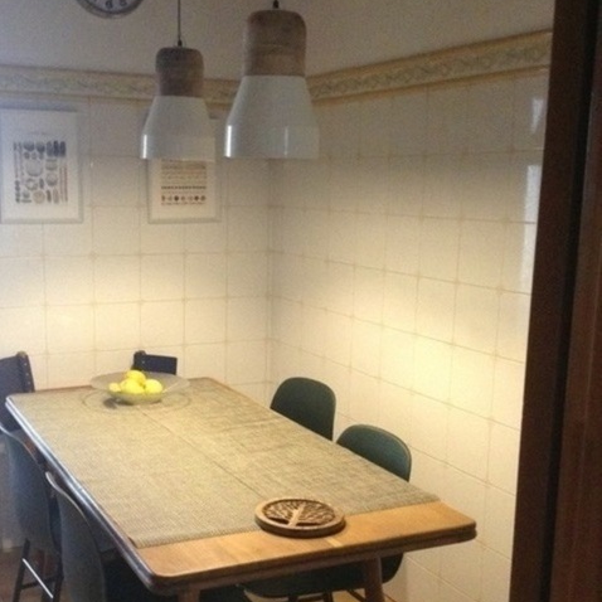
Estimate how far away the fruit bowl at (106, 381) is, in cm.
314.9
